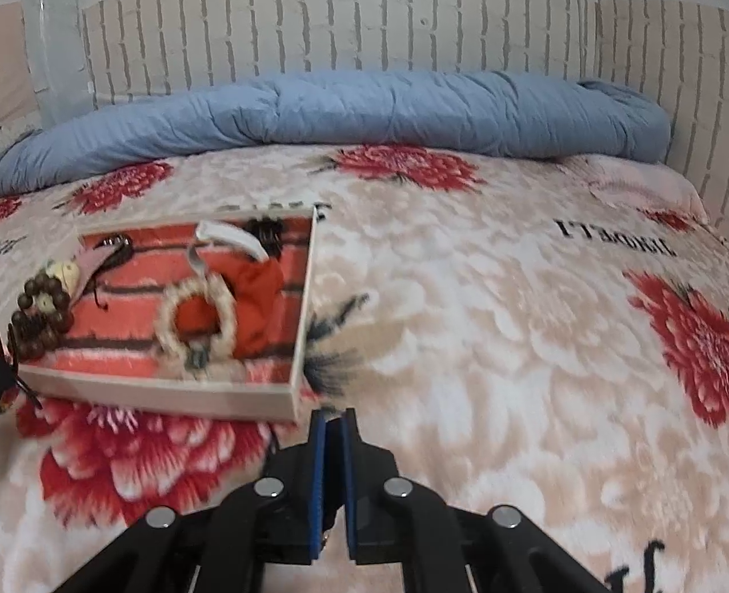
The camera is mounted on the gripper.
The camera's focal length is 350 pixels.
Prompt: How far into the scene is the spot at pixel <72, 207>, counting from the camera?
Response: 0.502 m

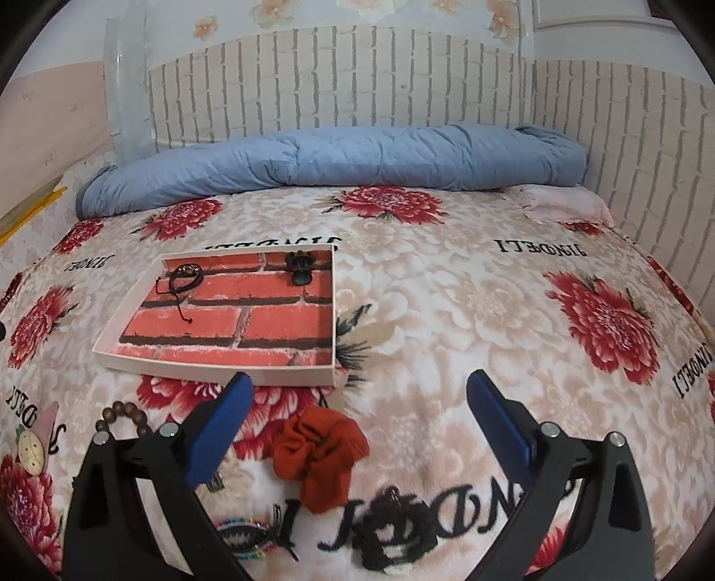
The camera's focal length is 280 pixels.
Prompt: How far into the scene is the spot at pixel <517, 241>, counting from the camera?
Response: 0.525 m

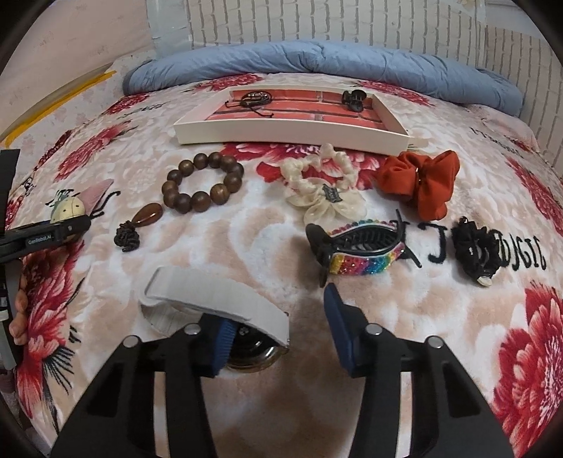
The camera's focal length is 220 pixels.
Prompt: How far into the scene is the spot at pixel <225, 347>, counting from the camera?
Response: 0.078 m

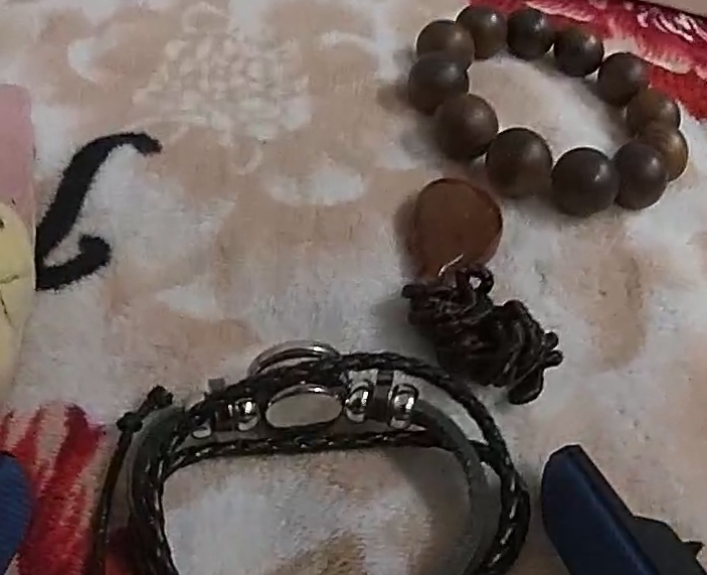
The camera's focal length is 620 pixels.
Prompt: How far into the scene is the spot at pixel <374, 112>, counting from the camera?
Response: 0.183 m

